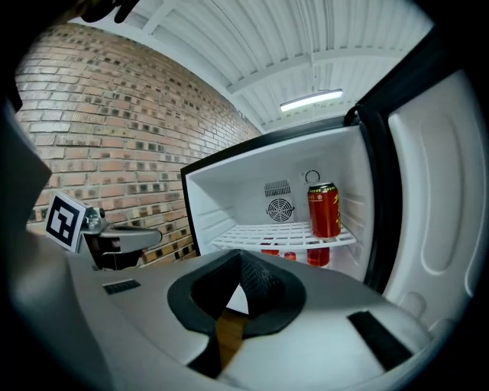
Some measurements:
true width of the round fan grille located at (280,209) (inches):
3.1
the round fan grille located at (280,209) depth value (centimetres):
37.0
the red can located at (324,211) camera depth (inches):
7.8
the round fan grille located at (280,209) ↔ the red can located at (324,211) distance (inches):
7.0
